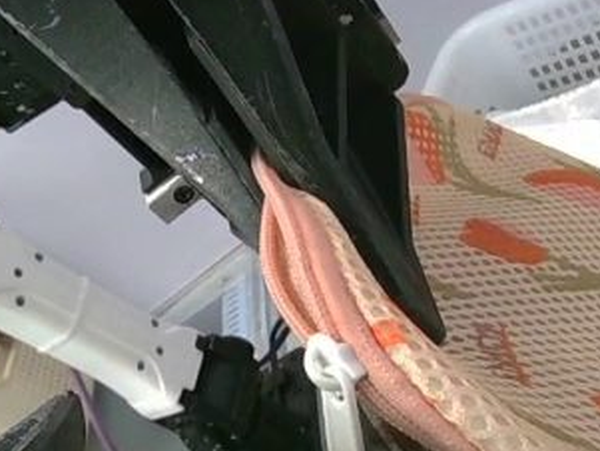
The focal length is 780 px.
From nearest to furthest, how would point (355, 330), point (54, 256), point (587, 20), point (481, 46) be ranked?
point (355, 330) < point (587, 20) < point (481, 46) < point (54, 256)

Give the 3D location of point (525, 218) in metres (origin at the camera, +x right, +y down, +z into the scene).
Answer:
(0.056, -0.001, 0.203)

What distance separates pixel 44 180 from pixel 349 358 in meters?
0.798

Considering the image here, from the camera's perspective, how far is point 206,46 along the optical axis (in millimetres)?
154

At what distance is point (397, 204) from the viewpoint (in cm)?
17.1

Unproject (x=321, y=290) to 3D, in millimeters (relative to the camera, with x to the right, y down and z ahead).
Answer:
(3, 11, 130)

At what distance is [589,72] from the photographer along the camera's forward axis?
63.9cm

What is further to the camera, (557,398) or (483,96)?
(483,96)

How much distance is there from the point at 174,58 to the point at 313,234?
5.0 cm

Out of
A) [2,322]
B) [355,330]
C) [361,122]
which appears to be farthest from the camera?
[2,322]

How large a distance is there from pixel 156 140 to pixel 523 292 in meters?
0.085

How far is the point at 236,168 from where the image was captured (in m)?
0.154

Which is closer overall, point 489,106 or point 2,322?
point 2,322

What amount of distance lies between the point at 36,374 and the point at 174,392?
403mm

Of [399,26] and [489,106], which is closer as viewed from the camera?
[489,106]

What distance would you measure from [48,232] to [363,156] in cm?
78.6

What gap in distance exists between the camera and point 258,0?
153 millimetres

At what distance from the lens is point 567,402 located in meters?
0.138

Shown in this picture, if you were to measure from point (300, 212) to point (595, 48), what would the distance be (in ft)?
1.784

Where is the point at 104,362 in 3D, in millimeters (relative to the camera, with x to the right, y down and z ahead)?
(-141, 98, 548)

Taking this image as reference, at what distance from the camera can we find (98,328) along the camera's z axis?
0.540 metres

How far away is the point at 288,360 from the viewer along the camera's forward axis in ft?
2.448

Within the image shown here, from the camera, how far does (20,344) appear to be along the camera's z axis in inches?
35.68
